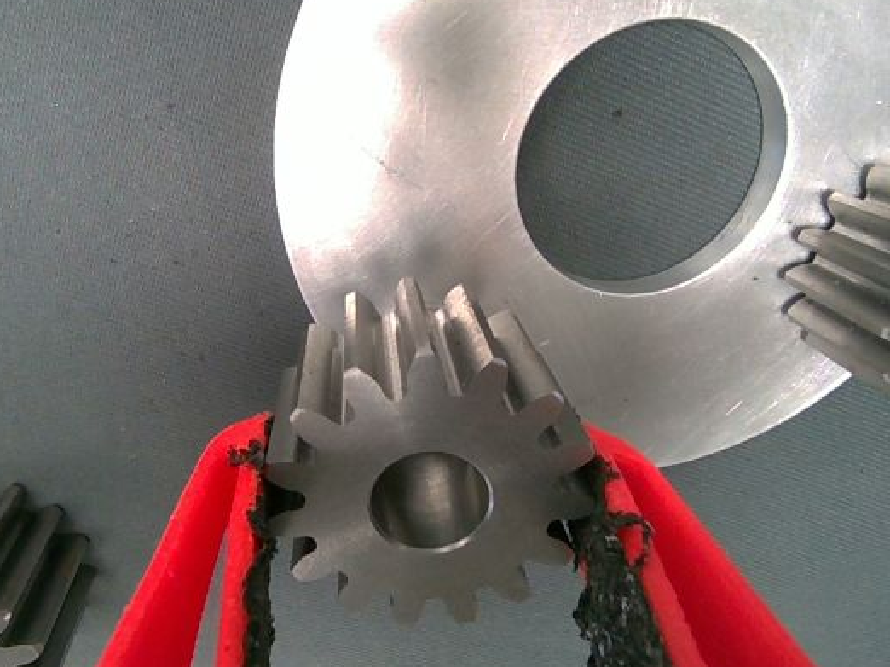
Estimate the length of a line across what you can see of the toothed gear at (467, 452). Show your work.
Real size ≈ 3.9 cm
Edges: (270, 446), (590, 457)
Size in the image = sqrt((590 - 270)^2 + (457 - 446)^2) = 320 px
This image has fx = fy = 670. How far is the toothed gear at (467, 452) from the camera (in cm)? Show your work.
Depth = focal length * real size / size in the image = 670 * 3.9 / 320 = 8.2 cm
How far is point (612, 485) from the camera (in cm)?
7.8
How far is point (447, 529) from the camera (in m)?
0.086
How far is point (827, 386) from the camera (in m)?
0.143
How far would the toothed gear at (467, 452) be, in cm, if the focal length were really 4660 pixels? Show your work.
Depth = focal length * real size / size in the image = 4660 * 3.9 / 320 = 56.8 cm
